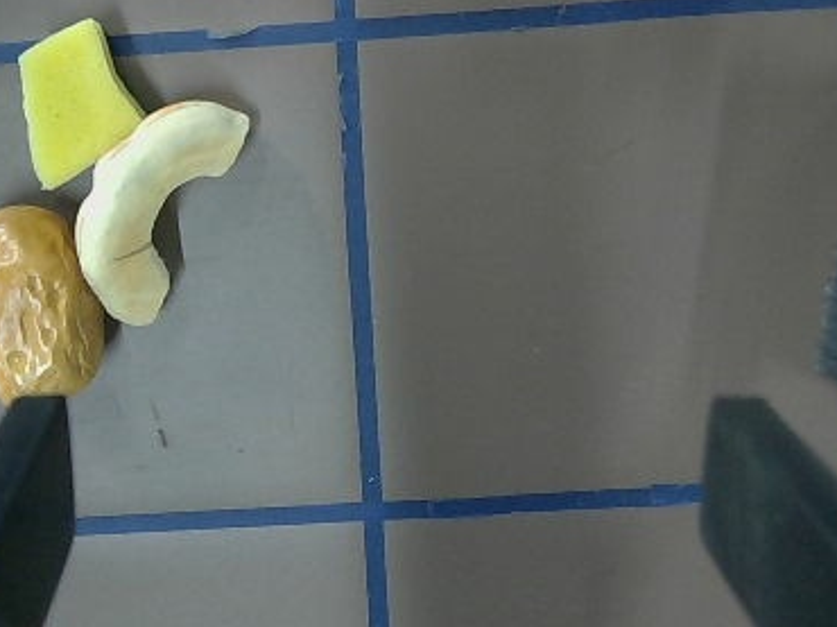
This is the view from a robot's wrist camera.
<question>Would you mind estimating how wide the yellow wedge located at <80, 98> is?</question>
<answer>4.9 centimetres</answer>
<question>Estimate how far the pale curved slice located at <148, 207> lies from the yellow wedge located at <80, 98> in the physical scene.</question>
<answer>6.2 centimetres</answer>
